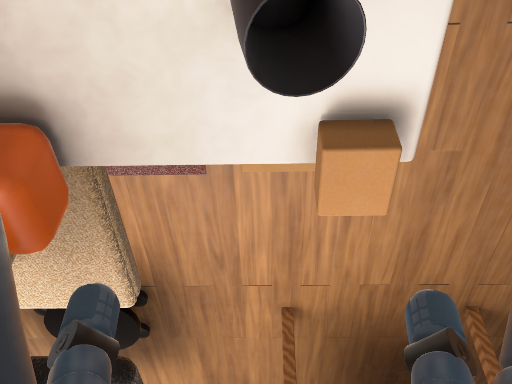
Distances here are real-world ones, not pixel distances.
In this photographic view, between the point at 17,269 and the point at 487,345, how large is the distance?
5.787 ft

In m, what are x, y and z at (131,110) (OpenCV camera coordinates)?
(-0.149, -0.098, 0.577)

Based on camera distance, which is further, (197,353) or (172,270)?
(197,353)

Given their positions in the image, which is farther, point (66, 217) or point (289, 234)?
point (289, 234)

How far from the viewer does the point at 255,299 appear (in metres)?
2.05

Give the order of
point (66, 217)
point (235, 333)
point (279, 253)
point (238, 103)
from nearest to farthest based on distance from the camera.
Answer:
point (238, 103), point (66, 217), point (279, 253), point (235, 333)

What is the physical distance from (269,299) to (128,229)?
67.9 cm

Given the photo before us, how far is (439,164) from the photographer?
1.53 meters

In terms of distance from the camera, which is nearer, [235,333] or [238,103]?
[238,103]

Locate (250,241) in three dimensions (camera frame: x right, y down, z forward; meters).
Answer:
(-0.021, 0.185, 1.796)

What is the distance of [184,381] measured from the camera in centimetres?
257.7

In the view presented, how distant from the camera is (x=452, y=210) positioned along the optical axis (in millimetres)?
1671

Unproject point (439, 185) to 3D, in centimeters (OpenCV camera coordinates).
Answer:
(60.7, -2.2, 159.2)

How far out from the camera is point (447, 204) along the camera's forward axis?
1652 millimetres

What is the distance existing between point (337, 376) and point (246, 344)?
56.7cm

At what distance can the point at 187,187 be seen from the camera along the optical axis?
1613mm

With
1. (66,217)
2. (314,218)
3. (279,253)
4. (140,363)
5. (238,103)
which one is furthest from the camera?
(140,363)

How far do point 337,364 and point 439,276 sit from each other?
800mm

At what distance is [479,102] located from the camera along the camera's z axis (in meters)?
1.37

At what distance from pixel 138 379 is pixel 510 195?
1.39 m

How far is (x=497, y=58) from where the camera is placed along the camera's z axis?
50.40 inches

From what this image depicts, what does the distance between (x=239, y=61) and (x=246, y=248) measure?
134.1 centimetres

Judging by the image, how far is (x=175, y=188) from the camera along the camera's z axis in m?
1.62
